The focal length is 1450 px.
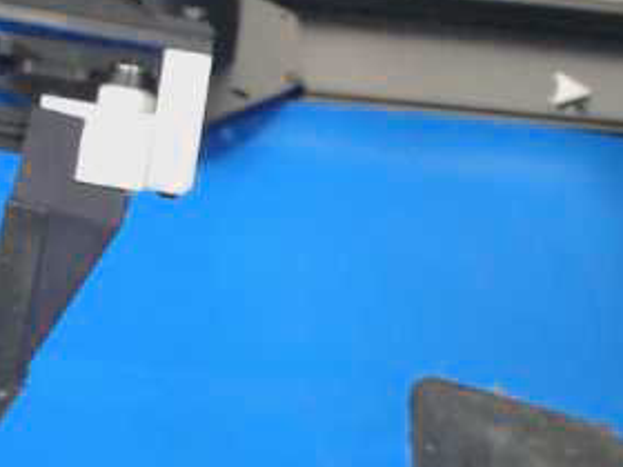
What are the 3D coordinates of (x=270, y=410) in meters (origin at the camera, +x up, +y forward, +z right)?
(-0.072, 0.589, -0.017)

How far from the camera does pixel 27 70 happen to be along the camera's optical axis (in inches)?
11.54

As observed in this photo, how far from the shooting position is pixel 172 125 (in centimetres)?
28.8

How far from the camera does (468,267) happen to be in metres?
0.687

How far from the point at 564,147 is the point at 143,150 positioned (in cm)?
52.8

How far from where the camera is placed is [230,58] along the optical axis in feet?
2.526

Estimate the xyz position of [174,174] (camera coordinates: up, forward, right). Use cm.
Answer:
(1.2, 28.8, -2.7)

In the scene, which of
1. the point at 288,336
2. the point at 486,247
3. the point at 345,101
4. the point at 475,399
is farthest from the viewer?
the point at 345,101

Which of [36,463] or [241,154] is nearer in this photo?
[36,463]

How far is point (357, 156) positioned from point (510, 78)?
141 millimetres

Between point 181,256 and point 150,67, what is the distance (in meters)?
0.369

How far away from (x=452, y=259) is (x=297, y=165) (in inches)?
3.79

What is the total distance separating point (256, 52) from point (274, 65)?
0.048 ft

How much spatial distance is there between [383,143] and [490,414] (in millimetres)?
628

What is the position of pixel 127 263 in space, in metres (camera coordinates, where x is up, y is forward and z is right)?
(-0.013, 0.650, -0.083)

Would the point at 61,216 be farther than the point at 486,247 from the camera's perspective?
No

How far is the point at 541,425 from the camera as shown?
0.130m

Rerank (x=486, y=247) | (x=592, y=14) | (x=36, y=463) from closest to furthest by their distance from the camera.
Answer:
(x=36, y=463)
(x=486, y=247)
(x=592, y=14)

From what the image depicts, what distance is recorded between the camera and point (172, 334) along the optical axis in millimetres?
616

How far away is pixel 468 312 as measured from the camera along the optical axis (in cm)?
66.1

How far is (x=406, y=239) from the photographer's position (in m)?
0.697

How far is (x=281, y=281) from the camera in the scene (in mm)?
657

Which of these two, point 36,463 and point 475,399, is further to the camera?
point 36,463
